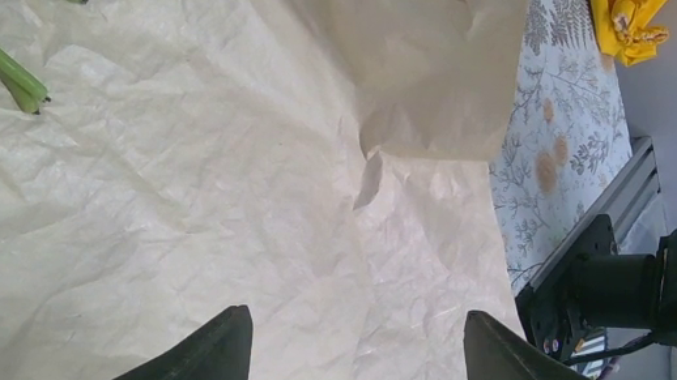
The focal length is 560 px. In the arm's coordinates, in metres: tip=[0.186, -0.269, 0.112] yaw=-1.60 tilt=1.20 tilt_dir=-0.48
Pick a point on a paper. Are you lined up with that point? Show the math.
Paper: pixel (271, 60)
Where the gripper would land if it went straight down: (165, 317)
Error right in the image ~ 0.041 m
Error up in the image ~ 0.116 m
Image right, in the arm's axes = (cos(yaw), sin(yaw)) = (cos(-1.60), sin(-1.60)) = (-0.029, -1.000)
Image up, in the arm's axes = (-sin(yaw), cos(yaw)) = (1.000, -0.029)
Move = error right * image right + error up * image up = 0.041 * (-0.029, -1.000) + 0.116 * (1.000, -0.029) = (0.115, -0.044) m
Goal = tip + move = (0.186, -0.269) + (0.115, -0.044) = (0.301, -0.313) m
Distance to move = sqrt(0.115**2 + (-0.044)**2) = 0.123 m
Lined up (within 0.02 m)? 0.123 >= 0.02, so no
